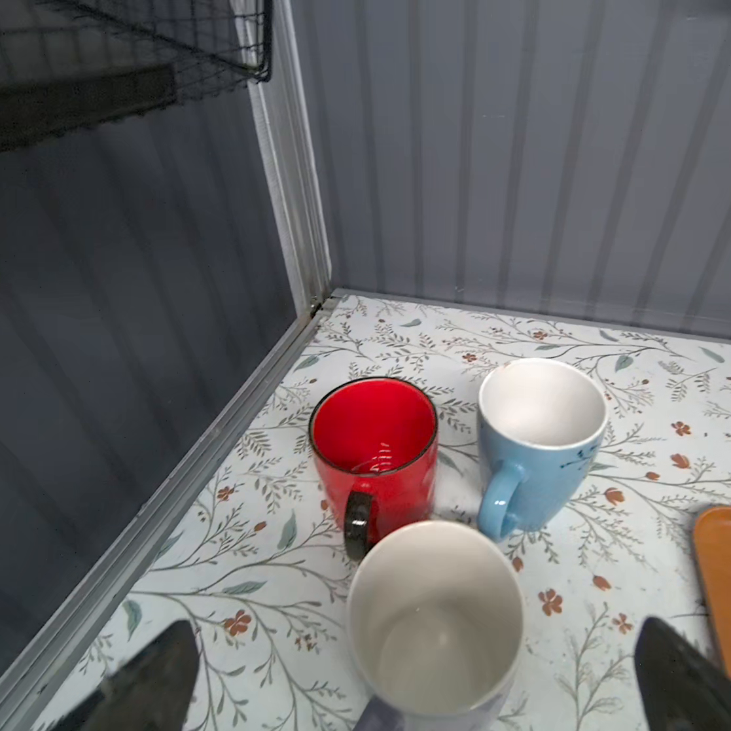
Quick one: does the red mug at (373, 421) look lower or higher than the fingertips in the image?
Higher

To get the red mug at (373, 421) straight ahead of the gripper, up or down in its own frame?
down

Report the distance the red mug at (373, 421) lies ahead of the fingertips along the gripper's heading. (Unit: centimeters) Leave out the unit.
23.9

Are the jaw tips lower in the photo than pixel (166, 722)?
No

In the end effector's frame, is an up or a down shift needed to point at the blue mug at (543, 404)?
down

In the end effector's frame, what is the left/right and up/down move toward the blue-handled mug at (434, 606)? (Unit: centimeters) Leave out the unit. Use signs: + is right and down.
(1.3, 16.4)

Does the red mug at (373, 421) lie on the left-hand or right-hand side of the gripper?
left

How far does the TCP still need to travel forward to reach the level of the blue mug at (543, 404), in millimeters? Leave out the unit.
224

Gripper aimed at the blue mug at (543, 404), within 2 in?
No

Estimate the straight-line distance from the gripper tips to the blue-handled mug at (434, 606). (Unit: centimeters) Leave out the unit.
21.5

